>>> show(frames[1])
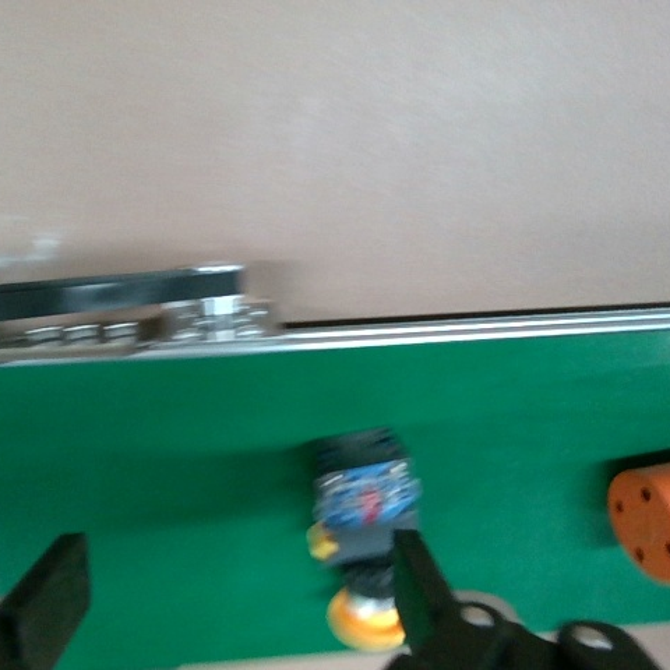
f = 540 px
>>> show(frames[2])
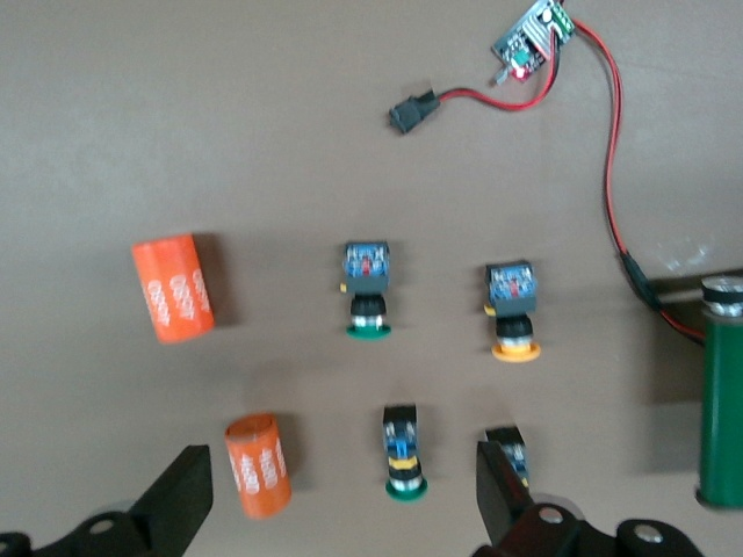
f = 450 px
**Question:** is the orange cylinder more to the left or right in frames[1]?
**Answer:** Right

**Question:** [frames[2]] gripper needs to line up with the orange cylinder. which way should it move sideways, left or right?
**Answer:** Left

